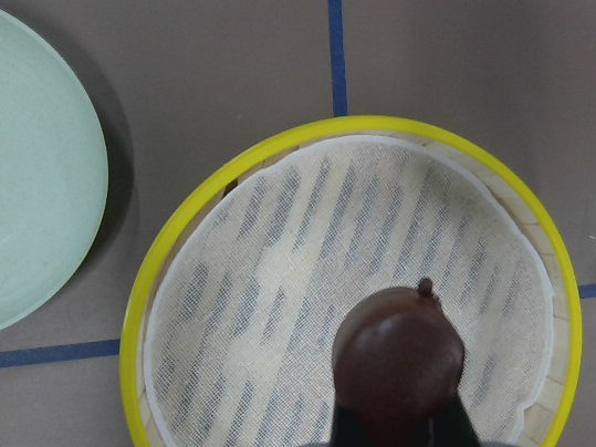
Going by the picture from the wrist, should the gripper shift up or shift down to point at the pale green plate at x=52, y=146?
Up.
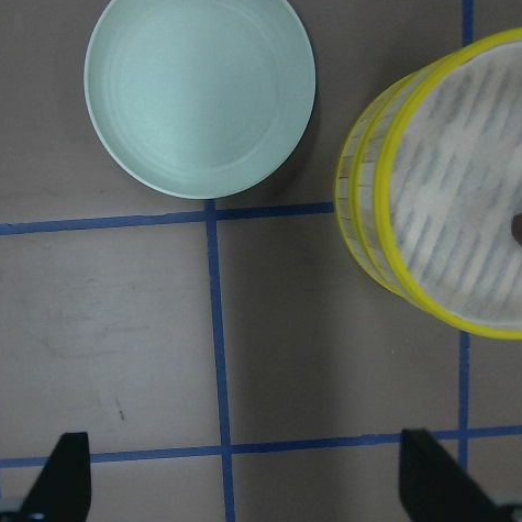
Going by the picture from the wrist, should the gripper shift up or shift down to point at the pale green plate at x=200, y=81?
Up.
